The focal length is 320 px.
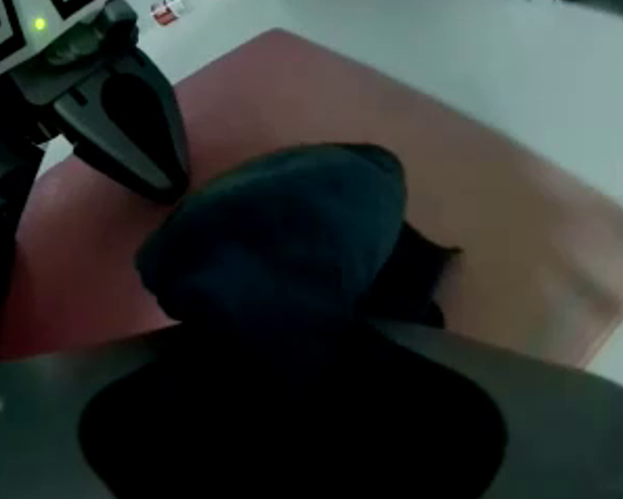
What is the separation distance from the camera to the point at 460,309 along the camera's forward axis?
12.8cm

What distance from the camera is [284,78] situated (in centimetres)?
26.3

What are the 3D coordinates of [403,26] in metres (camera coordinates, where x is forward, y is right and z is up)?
(0.242, 0.091, 0.206)

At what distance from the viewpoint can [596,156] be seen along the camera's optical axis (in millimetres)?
127

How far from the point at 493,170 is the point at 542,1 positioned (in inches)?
8.21

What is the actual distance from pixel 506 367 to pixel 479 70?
0.656ft

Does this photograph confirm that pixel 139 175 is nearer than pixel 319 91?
Yes

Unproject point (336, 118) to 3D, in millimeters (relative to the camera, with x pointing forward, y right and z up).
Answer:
(210, 18, 92)

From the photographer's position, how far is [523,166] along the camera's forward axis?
14.2 centimetres

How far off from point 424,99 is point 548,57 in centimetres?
10.0

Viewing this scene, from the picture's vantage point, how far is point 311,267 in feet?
0.333

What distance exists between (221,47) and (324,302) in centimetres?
42.1

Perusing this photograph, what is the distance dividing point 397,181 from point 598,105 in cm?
14.6

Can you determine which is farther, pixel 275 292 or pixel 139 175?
pixel 139 175

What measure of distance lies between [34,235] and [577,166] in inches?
18.66

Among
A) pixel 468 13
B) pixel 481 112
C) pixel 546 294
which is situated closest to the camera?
pixel 546 294

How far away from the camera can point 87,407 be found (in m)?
0.063

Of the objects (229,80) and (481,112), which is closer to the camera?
(481,112)

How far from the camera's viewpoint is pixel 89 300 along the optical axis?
0.210 m

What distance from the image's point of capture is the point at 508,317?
0.391 feet

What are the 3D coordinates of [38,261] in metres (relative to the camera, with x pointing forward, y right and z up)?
(0.263, -0.267, -0.028)

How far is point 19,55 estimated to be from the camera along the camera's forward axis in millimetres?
95

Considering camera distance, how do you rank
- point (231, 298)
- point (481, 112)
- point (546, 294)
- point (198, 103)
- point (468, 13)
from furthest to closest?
1. point (198, 103)
2. point (468, 13)
3. point (481, 112)
4. point (546, 294)
5. point (231, 298)
